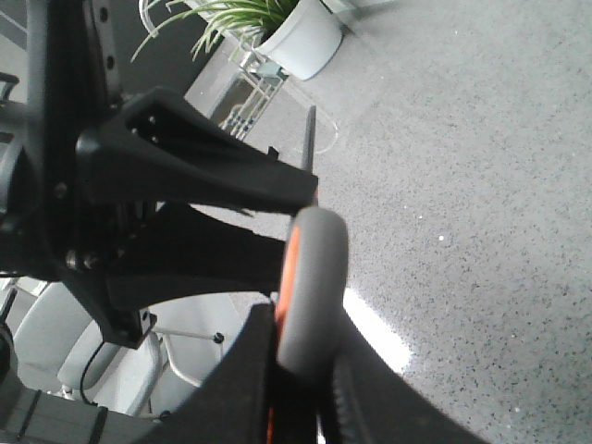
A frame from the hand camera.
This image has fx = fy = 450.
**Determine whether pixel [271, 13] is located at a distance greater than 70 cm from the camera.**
yes

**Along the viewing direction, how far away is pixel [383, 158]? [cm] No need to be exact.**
Maybe 62 cm.

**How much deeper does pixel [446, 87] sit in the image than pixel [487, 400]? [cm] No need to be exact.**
By about 26 cm.

